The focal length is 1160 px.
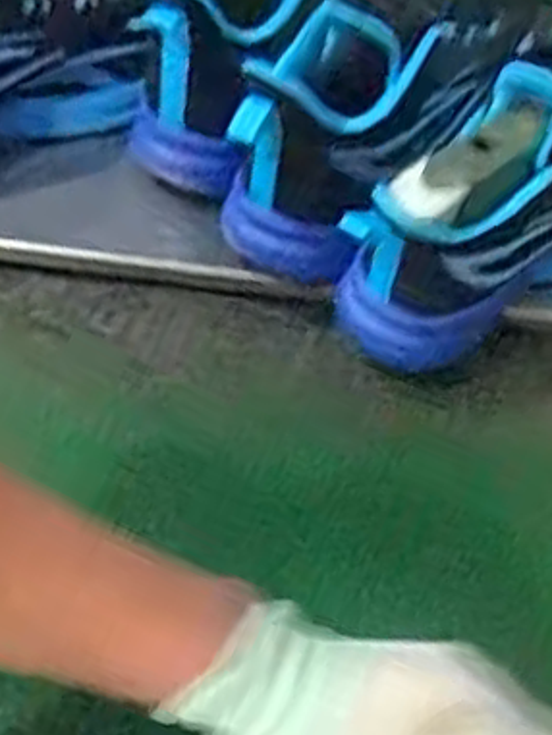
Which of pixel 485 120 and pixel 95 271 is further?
pixel 95 271

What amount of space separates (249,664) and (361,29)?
1.168 ft

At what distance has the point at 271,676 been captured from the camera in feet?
1.285

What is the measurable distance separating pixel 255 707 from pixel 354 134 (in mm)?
327

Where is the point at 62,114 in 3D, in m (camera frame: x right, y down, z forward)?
(-0.129, -0.150, 0.729)

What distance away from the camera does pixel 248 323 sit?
2.252 feet

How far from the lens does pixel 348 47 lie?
2.056 ft

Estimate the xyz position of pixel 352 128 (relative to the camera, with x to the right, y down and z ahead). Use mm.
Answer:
(39, -120, 616)

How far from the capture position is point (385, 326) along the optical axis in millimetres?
615

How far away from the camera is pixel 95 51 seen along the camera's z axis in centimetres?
70.6

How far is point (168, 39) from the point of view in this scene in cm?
62.6

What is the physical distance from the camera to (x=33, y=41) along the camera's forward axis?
2.172ft

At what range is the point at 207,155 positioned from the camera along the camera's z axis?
0.671 meters

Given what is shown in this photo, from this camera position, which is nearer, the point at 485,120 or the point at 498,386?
the point at 485,120

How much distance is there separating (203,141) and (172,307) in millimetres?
94

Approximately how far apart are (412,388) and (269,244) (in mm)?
115

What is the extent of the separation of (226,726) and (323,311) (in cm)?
32.5

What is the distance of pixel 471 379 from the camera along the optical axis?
666 mm

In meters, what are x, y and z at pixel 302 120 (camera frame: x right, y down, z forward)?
(0.013, -0.121, 0.603)

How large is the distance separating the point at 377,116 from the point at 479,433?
0.180 meters
